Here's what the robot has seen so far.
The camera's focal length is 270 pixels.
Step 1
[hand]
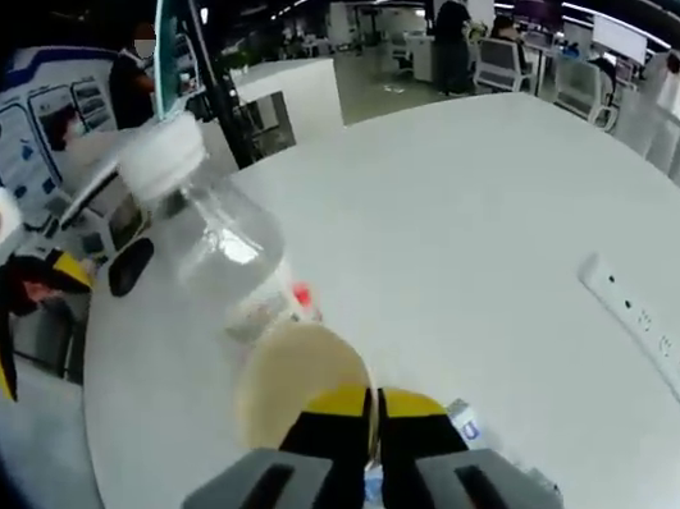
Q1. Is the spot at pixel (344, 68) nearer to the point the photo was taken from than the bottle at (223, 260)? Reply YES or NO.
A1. NO.

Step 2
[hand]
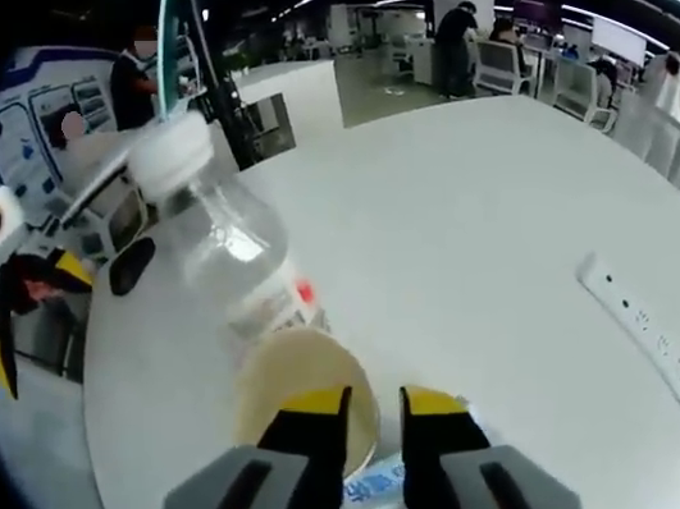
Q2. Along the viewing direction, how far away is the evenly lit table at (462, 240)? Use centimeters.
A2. 24.2 centimetres.

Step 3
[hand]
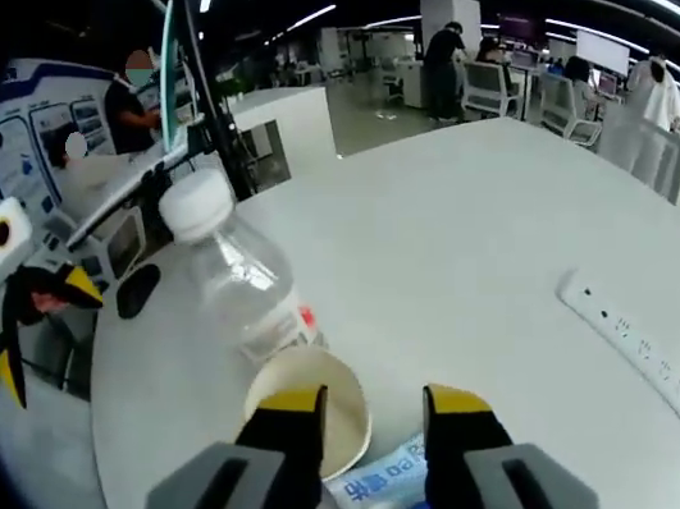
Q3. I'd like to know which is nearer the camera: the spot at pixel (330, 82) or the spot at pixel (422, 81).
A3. The spot at pixel (422, 81).

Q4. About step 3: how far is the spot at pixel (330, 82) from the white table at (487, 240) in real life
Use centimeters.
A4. 546.7 centimetres.

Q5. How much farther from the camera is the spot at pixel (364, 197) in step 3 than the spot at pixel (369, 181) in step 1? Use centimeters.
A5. 7.0 centimetres.

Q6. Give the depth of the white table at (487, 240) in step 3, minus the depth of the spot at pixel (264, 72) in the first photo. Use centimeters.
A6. -138.6 centimetres.

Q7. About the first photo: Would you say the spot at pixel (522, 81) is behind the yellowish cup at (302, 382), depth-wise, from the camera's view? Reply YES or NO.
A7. YES.

